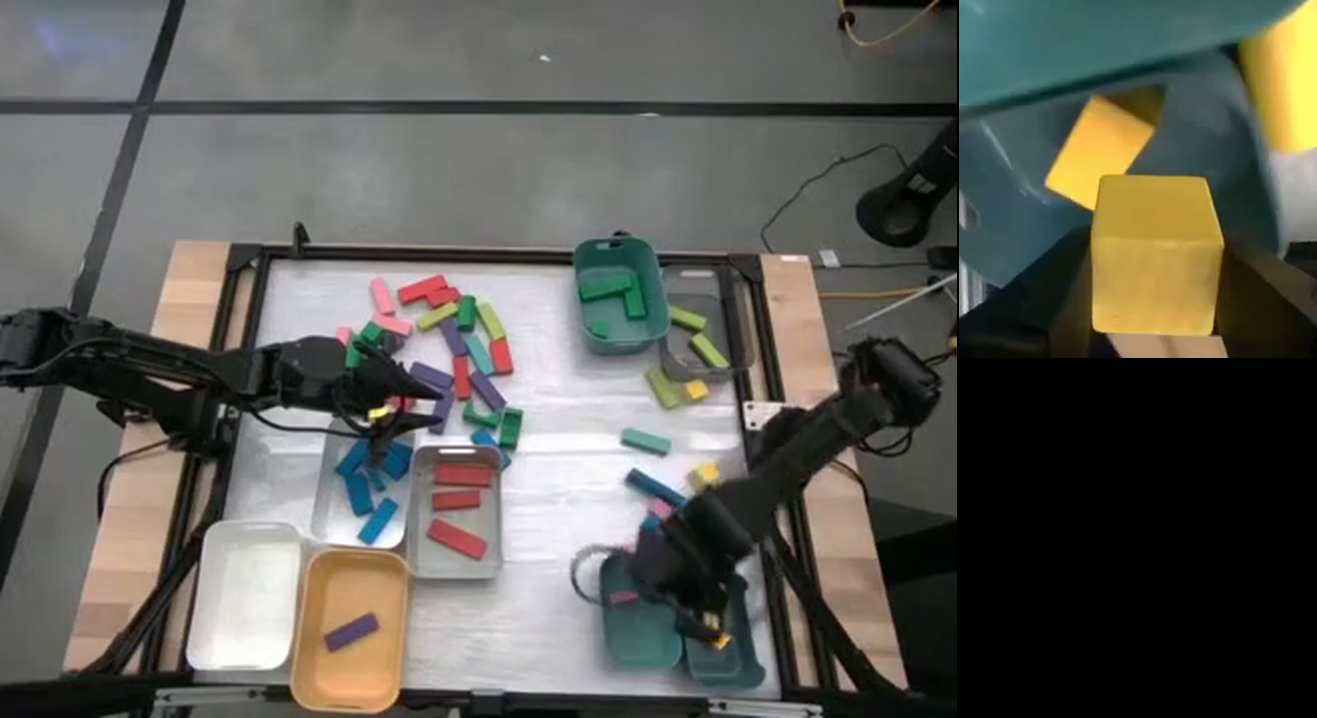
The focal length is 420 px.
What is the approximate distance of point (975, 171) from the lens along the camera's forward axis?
0.684 ft

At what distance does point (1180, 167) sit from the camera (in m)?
0.205

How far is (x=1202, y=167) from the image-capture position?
0.672 feet

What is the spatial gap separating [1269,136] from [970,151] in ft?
0.460

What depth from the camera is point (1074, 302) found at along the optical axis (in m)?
0.075

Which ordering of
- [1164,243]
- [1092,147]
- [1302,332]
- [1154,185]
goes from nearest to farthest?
[1302,332], [1164,243], [1154,185], [1092,147]

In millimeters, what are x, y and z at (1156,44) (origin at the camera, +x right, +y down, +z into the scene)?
(5, -41, 128)

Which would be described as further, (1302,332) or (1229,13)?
(1229,13)

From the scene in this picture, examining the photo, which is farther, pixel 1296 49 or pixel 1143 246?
pixel 1296 49

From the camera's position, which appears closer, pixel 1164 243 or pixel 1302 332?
pixel 1302 332

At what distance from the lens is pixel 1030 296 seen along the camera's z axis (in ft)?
0.220

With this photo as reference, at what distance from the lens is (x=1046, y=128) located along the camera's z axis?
20.6cm

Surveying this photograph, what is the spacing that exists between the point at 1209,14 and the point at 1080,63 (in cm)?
4.3

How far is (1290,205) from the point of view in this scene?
9.05 inches

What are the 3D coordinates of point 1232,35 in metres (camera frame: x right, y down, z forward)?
(0.026, -0.039, 0.117)

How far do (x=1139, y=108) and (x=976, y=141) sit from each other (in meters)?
0.094

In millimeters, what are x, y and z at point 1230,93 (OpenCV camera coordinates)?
(29, -27, 134)

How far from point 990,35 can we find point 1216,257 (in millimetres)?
131

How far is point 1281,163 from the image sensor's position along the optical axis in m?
0.213

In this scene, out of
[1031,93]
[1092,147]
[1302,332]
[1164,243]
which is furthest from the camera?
[1092,147]

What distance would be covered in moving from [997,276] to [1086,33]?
0.437 ft

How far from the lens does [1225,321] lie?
0.098 meters
